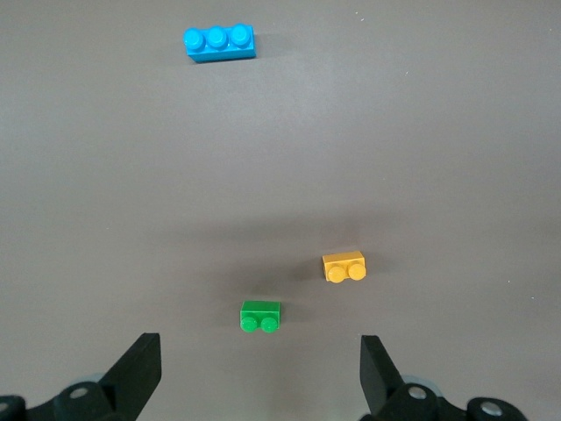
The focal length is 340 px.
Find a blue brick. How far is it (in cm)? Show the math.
Position in the image: (219, 43)
Endpoints: (185, 46), (254, 40)
Span in pixels = sqrt((254 - 185)**2 + (46 - 40)**2) = 69 px
Real span ~ 9.4 cm
Depth = focal length * real span / span in pixels = 340 * 9.4 / 69 = 46.3 cm
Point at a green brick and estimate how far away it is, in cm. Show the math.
Position in the image: (261, 315)
Endpoints: (240, 317), (280, 317)
Span in pixels = 280 - 240 = 40 px
Real span ~ 6.3 cm
Depth = focal length * real span / span in pixels = 340 * 6.3 / 40 = 53.5 cm
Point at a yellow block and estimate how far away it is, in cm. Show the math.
Position in the image: (342, 267)
Endpoints: (325, 269), (365, 264)
Span in pixels = sqrt((365 - 325)**2 + (269 - 264)**2) = 40 px
Real span ~ 6.1 cm
Depth = focal length * real span / span in pixels = 340 * 6.1 / 40 = 51.9 cm
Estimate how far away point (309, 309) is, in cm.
58.0
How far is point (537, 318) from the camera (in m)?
0.579
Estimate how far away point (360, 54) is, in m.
0.498
